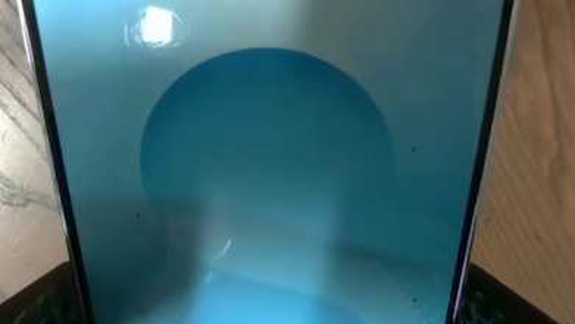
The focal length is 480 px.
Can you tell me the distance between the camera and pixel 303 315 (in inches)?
3.56

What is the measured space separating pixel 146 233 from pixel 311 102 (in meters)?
0.036

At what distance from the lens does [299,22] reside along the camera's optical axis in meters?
0.067

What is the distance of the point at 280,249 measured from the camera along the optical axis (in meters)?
0.084

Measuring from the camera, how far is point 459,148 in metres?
0.076

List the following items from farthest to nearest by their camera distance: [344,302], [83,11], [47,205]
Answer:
[47,205] → [344,302] → [83,11]

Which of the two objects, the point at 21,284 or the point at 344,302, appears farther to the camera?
the point at 21,284

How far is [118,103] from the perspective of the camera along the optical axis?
0.072 metres

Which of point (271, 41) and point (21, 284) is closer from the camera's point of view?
point (271, 41)

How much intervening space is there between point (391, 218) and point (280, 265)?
0.82 inches

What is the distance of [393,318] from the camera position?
3.58 inches

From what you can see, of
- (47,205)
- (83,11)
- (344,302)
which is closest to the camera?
(83,11)

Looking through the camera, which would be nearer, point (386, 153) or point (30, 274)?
point (386, 153)

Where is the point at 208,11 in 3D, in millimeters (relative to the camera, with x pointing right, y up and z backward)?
(-11, 21, -66)

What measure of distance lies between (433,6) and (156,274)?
0.209 feet

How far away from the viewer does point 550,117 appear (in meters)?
0.233

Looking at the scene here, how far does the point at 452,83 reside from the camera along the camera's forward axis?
0.071 meters

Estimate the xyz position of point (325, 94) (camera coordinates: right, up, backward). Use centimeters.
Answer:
(0.6, 1.0, -7.2)

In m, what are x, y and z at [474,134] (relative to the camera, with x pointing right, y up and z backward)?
(0.029, 0.004, -0.075)

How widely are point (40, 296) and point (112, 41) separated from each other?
0.151 ft

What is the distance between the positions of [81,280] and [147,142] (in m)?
0.031

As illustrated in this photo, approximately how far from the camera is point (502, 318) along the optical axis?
0.076 m

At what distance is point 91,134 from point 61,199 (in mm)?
14
